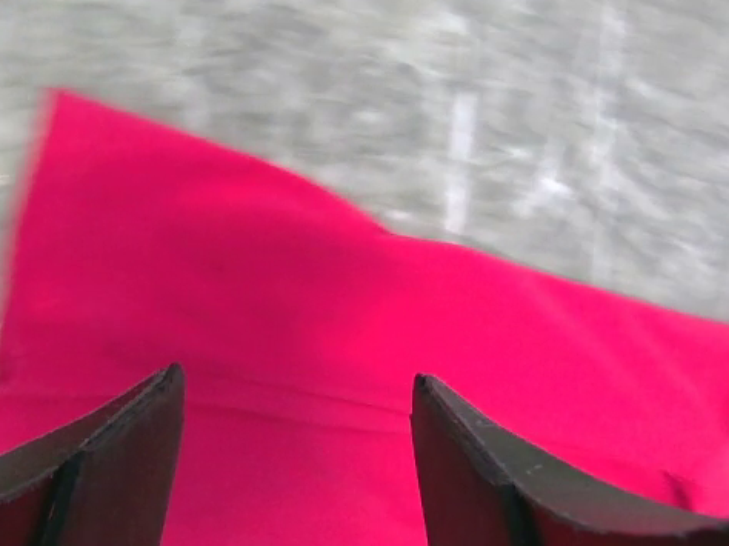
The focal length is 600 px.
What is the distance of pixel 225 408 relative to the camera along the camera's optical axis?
0.775ft

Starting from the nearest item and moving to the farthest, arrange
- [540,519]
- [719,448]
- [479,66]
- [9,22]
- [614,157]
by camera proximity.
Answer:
1. [540,519]
2. [9,22]
3. [479,66]
4. [614,157]
5. [719,448]

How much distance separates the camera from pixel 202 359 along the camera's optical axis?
0.752ft

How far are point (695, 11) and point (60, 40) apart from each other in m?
0.35

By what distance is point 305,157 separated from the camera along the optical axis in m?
0.25

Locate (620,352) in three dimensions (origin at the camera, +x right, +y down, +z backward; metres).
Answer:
(0.147, 0.047, -0.355)

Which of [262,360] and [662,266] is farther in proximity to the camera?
[662,266]

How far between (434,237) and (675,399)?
0.21 metres

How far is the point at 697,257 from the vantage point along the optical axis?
1.312ft

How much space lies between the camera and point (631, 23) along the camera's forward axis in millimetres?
346

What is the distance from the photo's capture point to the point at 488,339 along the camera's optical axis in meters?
0.30

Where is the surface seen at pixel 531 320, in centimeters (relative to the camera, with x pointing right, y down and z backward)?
(8.5, 2.5, -31.5)

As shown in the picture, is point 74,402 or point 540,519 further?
point 74,402

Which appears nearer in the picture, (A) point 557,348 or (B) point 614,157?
(A) point 557,348

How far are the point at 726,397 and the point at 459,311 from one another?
0.24m

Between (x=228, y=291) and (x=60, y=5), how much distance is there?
113mm

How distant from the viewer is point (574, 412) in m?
0.34

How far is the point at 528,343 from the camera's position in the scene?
12.43 inches

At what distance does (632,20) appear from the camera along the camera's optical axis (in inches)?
13.65

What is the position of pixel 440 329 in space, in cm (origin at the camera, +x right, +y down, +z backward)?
(3.5, 2.7, -28.6)

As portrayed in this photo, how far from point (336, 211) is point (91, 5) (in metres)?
0.12

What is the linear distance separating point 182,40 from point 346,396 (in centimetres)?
15.7

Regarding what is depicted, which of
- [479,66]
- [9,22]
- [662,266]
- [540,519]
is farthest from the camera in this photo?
[662,266]
